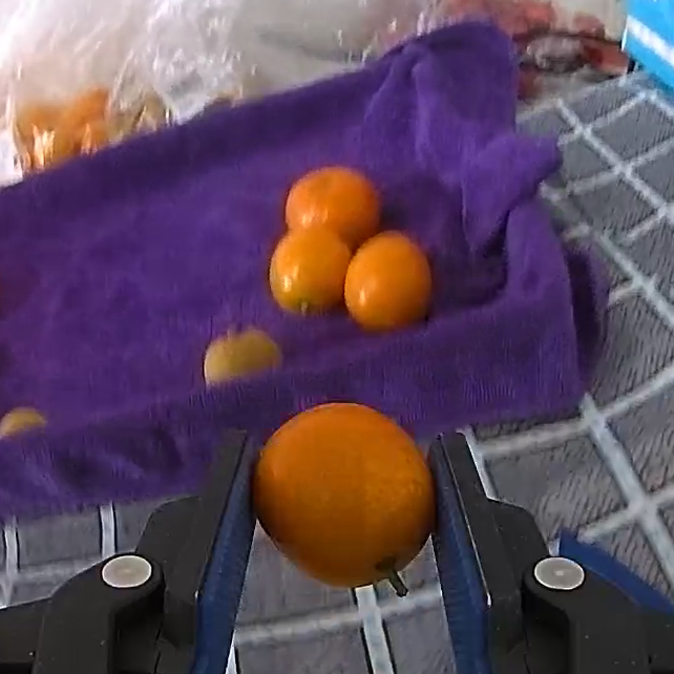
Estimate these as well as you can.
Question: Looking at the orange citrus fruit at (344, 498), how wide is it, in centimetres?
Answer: roughly 3 cm

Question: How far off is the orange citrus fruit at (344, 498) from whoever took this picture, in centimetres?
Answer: roughly 10 cm

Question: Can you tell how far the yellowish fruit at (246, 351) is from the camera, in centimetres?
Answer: roughly 22 cm

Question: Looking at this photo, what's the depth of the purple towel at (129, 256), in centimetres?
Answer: roughly 32 cm

